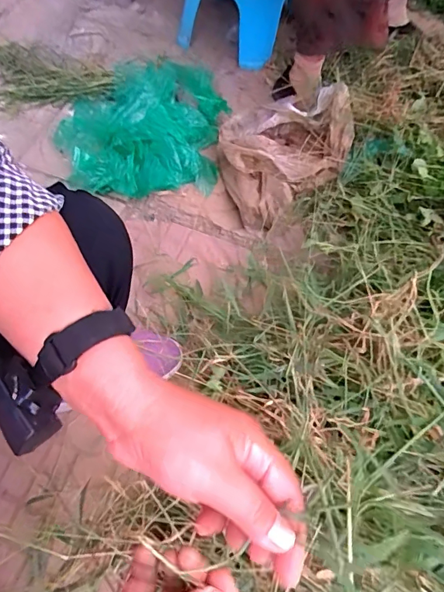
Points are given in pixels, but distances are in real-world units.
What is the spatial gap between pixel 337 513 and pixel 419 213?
0.552 m

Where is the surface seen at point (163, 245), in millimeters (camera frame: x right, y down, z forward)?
(-131, -112, 941)

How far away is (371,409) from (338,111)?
643 mm

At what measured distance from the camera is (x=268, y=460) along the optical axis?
27.9 cm

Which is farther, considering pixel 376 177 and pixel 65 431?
pixel 376 177

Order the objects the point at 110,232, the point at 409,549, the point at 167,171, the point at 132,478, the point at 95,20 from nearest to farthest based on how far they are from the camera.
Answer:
the point at 110,232, the point at 409,549, the point at 132,478, the point at 167,171, the point at 95,20

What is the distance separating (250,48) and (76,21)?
57.1 cm

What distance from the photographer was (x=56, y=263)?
0.305 metres

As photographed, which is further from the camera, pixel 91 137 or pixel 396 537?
pixel 91 137

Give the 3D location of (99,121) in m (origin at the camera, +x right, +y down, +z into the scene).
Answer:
(-0.296, -0.419, 1.009)

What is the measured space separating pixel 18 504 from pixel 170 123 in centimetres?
83.5

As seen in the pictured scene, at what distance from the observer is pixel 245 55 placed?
123.5cm

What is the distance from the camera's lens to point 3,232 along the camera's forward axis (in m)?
0.291

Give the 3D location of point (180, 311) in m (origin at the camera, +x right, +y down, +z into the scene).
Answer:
(-0.086, 0.029, 0.869)

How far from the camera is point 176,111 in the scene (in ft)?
3.334

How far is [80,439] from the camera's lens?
71.5cm

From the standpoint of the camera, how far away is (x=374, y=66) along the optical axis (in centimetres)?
105.8

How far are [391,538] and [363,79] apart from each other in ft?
3.223

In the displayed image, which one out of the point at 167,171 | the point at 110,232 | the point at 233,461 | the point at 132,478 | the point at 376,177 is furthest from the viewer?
the point at 167,171

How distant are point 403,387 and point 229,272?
0.419m

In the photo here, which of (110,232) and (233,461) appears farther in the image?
(110,232)

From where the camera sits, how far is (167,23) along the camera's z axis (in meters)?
1.289

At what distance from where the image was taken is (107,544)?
2.158 ft
